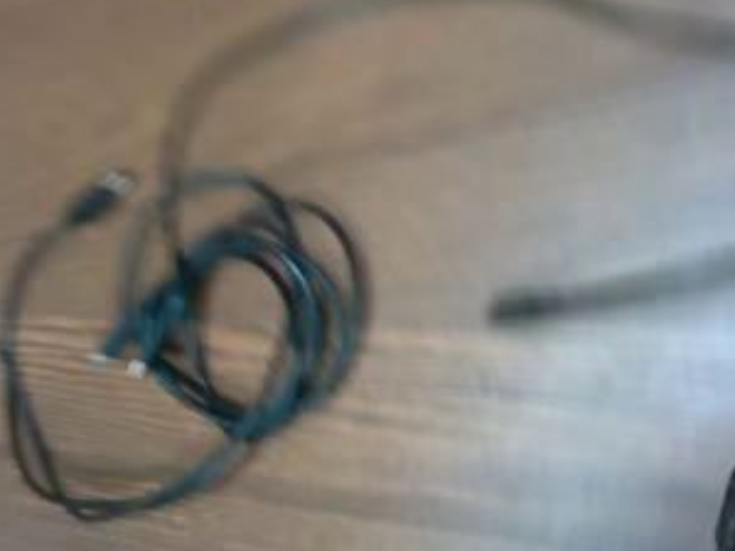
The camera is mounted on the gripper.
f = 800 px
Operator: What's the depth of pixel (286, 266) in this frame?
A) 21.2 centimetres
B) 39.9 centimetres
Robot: B) 39.9 centimetres
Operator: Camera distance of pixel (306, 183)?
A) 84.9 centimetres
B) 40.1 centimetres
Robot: B) 40.1 centimetres
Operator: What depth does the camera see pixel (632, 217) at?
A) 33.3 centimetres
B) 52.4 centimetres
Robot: A) 33.3 centimetres
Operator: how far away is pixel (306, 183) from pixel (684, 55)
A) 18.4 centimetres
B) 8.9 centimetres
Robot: A) 18.4 centimetres
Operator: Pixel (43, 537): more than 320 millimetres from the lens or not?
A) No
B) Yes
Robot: B) Yes
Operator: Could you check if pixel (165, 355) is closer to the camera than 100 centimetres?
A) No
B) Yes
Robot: B) Yes
